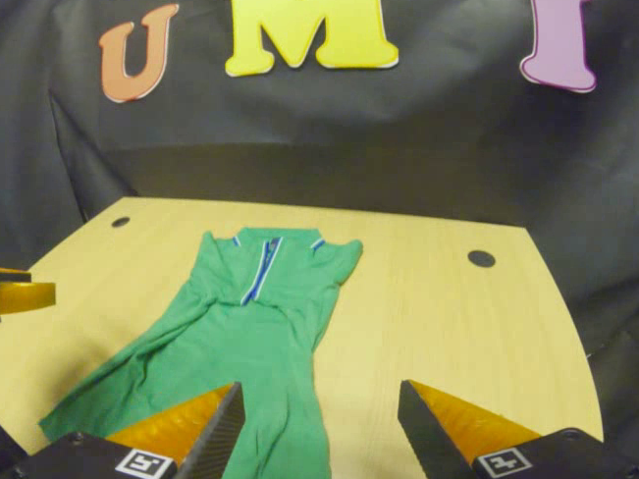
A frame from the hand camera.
> Could you estimate how far the spot at pixel column 255, row 173 is from the camera? I need it in cm.
Approximately 68.5 cm.
> Camera distance of the spot at pixel column 350, row 250? I need it in cm.
Approximately 55.2 cm.
> Tell me how far into the scene the spot at pixel column 56, row 249 sits, measured from the camera. I need it in cm.
Close to 60.1 cm.
> Guess how far the spot at pixel column 270, row 71 is from the lens. I need it in cm.
Its depth is about 53.0 cm.
